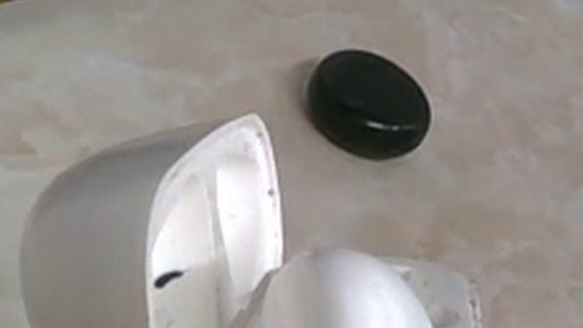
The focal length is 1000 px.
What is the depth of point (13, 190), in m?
0.292
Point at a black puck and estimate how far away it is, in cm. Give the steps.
Position in the image: (364, 102)
Edges: (313, 73), (423, 139)
Span in pixels = √((423 − 313)² + (139 − 73)²) = 128 px
True span ≈ 4.8 cm
Distance = focal length × true span / span in pixels = 1000 × 4.8 / 128 = 37.5 cm
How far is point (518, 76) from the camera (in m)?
0.473
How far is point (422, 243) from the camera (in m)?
0.356
